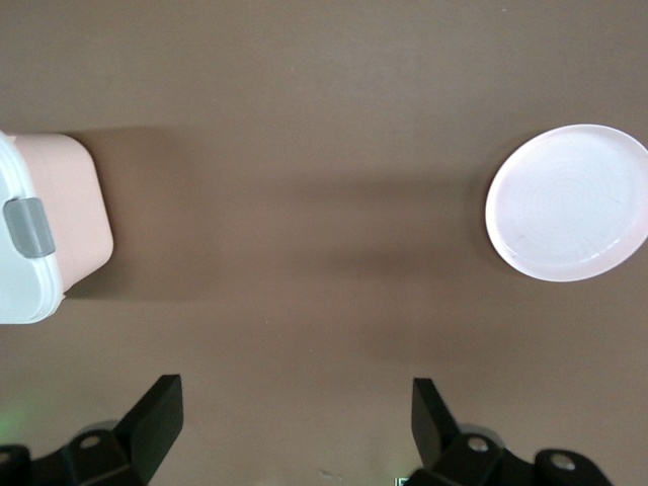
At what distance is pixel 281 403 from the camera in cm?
62.8

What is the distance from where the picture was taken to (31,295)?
0.445 meters

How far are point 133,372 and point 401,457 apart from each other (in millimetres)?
466

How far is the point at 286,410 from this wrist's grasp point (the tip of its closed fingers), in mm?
514

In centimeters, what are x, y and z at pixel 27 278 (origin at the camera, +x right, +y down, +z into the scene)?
(-33.7, 3.9, 43.8)

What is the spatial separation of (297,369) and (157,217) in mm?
307

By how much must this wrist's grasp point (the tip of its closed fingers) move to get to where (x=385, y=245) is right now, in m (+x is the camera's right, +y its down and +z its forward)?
(0.088, -0.059, 0.356)

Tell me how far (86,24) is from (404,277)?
52.6 cm

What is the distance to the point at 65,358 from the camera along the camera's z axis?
67.9 centimetres

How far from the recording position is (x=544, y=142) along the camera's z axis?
1.457ft

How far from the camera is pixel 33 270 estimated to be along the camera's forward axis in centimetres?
43.3

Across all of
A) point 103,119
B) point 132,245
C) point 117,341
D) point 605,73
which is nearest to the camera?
point 605,73

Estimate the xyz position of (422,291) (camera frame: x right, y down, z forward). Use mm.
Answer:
(130, 63, 530)

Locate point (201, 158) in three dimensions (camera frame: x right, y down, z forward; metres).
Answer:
(-0.167, -0.116, 0.525)

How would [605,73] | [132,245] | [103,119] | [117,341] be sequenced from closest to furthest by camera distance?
[605,73] < [103,119] < [132,245] < [117,341]

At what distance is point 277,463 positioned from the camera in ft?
2.197

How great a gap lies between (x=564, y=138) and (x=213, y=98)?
0.423m

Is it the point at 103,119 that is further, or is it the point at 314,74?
the point at 103,119

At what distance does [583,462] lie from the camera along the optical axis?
0.312 feet

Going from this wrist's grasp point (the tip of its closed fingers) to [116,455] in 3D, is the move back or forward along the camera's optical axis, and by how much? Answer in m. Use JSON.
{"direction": "back", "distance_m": 0.061}

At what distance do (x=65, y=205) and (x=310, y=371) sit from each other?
40.0cm

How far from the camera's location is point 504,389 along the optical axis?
55.4 centimetres

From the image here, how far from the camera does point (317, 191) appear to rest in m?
0.512

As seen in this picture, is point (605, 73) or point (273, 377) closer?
point (605, 73)

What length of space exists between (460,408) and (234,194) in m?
0.450

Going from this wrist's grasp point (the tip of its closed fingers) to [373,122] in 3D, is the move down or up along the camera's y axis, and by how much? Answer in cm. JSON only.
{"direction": "up", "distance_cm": 20.9}

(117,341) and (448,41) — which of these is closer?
(448,41)
